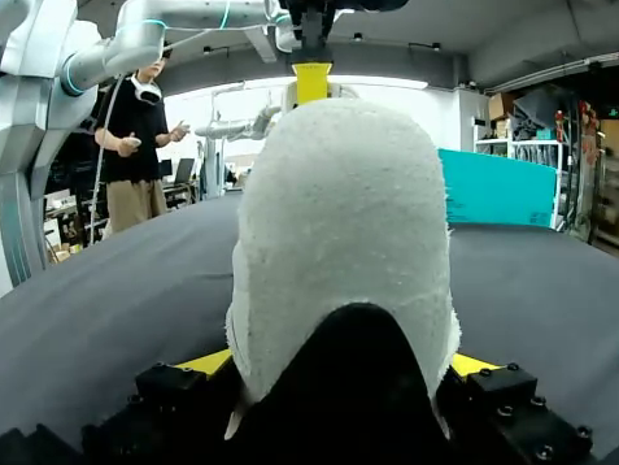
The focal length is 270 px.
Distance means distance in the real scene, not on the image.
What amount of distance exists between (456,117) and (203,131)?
4.55 meters

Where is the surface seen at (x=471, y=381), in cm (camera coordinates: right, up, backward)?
(4.8, -4.4, -6.2)

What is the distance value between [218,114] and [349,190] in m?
2.22

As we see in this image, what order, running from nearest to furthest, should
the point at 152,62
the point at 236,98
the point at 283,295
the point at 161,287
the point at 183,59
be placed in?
the point at 283,295, the point at 161,287, the point at 152,62, the point at 236,98, the point at 183,59

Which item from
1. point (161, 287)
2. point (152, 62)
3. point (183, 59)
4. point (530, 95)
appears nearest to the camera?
point (161, 287)

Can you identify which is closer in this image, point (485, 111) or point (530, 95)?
point (530, 95)

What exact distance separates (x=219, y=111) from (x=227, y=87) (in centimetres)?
35.9

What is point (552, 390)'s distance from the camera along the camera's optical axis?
0.267 feet

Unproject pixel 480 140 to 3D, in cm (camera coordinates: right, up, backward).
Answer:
(301.9, 172.8, -402.4)

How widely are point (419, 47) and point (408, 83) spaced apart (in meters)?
0.91

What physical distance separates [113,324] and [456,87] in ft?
18.94

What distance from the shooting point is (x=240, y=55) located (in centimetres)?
442.4

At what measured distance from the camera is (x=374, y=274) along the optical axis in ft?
0.20

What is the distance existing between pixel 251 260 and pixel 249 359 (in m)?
0.03

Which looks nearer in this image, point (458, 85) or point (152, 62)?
point (152, 62)

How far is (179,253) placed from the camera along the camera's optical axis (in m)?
0.34

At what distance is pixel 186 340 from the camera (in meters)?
0.16

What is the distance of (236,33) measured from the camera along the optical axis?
384.8 centimetres

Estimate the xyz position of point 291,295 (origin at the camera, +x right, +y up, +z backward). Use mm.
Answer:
(-4, -15, -64)

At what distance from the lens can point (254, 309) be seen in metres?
0.07

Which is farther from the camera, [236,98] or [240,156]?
[240,156]

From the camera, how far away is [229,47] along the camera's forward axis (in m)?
4.36

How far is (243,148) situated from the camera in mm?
4731
